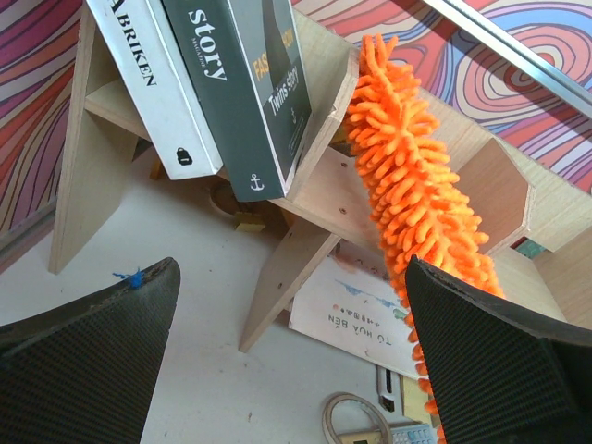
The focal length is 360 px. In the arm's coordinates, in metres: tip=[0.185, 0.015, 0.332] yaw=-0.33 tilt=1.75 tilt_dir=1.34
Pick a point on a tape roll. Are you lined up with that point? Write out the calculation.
Tape roll: at (368, 409)
Going straight down, the gripper lands: below the picture
Offset right in the picture ≈ 0.279 m
Offset up in the picture ≈ 0.121 m
Picture right, in the arm's axes = (cos(yaw), sin(yaw)) = (cos(-0.33), sin(-0.33)) = (0.946, -0.324)
Picture up, in the arm's axes = (-sin(yaw), cos(yaw)) = (0.324, 0.946)
Move = offset right · picture right + offset up · picture up = 0.279 · (0.946, -0.324) + 0.121 · (0.324, 0.946) = (0.303, 0.024) m
Goal = tip + move = (0.185, 0.015) + (0.303, 0.024) = (0.488, 0.039) m
Length of the move = √(0.303² + 0.024²) = 0.304 m
Lined up (within 0.02 m)? 0.304 ≥ 0.02, so no
